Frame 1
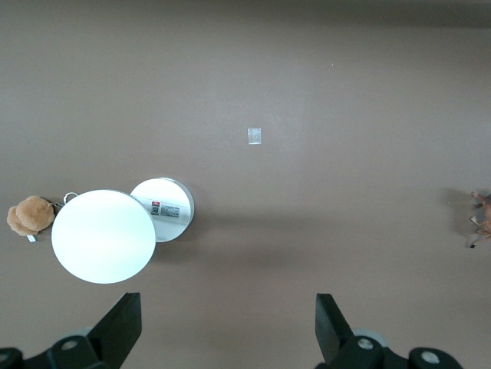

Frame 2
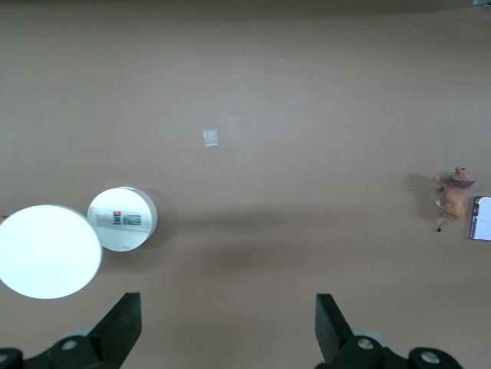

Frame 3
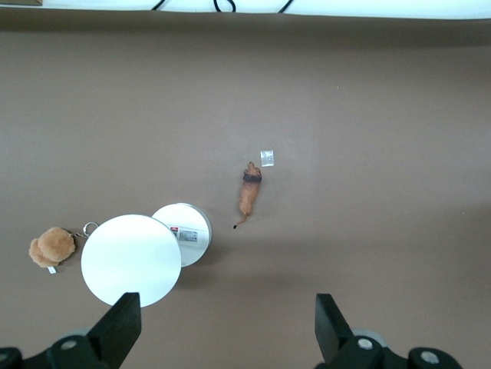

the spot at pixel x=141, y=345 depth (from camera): 59 cm
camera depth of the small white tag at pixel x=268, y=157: 58 cm
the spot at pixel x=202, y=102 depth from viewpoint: 58 cm
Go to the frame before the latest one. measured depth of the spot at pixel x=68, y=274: 36 cm
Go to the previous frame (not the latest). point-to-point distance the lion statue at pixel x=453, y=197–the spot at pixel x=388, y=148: 14 cm
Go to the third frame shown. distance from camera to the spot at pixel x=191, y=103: 58 cm
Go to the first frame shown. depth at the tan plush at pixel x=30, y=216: 53 cm
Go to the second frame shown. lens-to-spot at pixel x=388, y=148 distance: 57 cm
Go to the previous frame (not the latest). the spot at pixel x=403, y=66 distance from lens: 56 cm
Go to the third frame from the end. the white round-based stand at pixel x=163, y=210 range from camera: 55 cm
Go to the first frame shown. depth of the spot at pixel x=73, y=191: 57 cm
